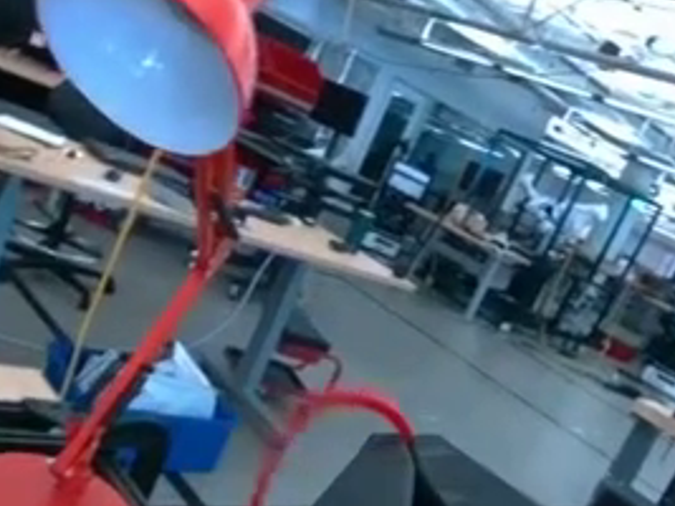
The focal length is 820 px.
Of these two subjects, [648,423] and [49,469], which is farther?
[648,423]

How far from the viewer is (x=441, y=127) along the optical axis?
556.0 cm

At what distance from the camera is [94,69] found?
449 mm

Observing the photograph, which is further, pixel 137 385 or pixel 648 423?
pixel 648 423

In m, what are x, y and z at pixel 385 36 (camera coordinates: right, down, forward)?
(0.315, -1.426, 5.582)

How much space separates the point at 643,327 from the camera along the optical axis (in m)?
5.422

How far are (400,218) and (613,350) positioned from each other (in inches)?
65.90

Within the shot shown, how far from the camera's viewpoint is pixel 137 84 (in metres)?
0.453

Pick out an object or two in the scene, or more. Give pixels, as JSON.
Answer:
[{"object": "red rubber band", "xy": [352, 398]}]

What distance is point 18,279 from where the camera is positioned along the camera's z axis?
3330mm

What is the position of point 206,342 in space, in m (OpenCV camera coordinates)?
(-0.580, 0.398, 3.567)

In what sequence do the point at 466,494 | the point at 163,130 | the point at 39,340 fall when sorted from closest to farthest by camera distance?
the point at 466,494, the point at 163,130, the point at 39,340

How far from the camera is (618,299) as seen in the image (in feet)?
17.884

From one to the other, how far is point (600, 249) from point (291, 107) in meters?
2.267

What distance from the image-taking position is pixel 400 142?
5.570 meters

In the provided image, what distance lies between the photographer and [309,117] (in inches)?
196.09

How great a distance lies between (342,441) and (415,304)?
2.472m

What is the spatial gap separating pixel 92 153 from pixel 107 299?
952 mm
